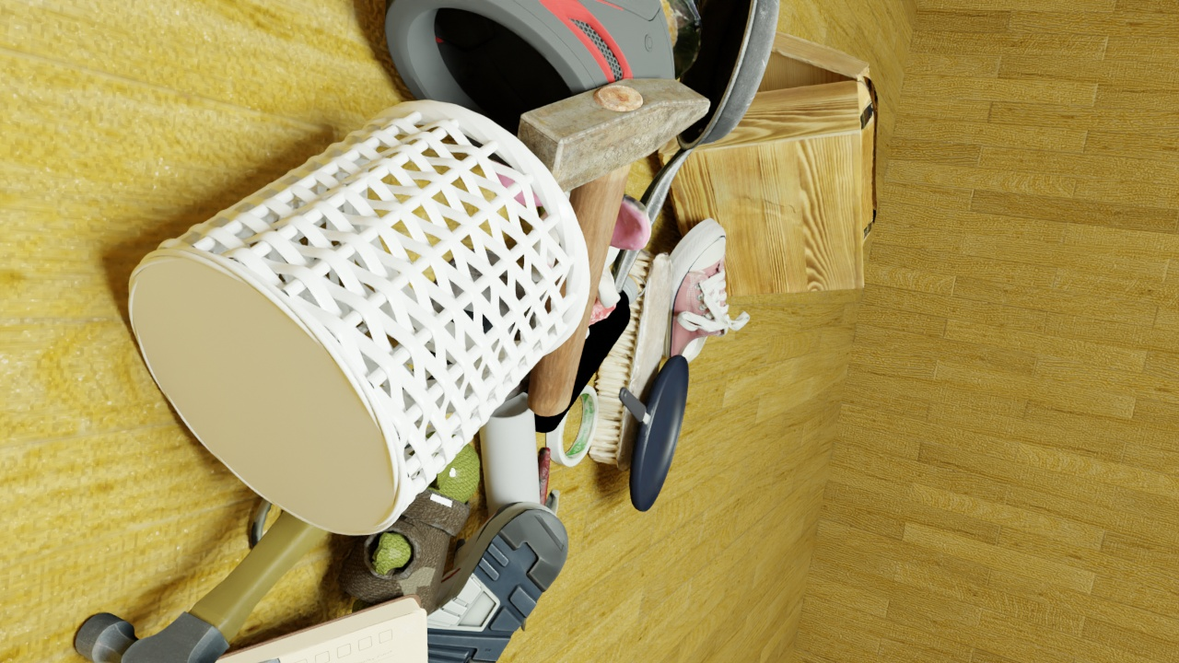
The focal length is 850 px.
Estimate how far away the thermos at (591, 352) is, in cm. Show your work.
Opposite edges: (635, 284), (539, 432)
Actual size across the line of sight ≈ 18.5 cm
Apparent size = √((635 − 539)² + (432 − 284)²) = 176 px
Distance = focal length × actual size / apparent size = 850 × 18.5 / 176 = 89.3 cm
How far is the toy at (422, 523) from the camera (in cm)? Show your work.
Opposite edges: (343, 590), (479, 464)
Actual size across the line of sight ≈ 14.5 cm
Apparent size = √((479 − 343)² + (590 − 464)²) = 185 px
Distance = focal length × actual size / apparent size = 850 × 14.5 / 185 = 66.6 cm
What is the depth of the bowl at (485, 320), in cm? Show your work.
Opposite edges: (519, 259), (518, 394)
Actual size across the line of sight ≈ 11.8 cm
Apparent size = √((519 − 518)² + (394 − 259)²) = 135 px
Distance = focal length × actual size / apparent size = 850 × 11.8 / 135 = 74.3 cm
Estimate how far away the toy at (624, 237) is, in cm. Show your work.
Opposite edges: (500, 174), (595, 323)
Actual size across the line of sight ≈ 15.9 cm
Apparent size = √((595 − 500)² + (323 − 174)²) = 177 px
Distance = focal length × actual size / apparent size = 850 × 15.9 / 177 = 76.4 cm
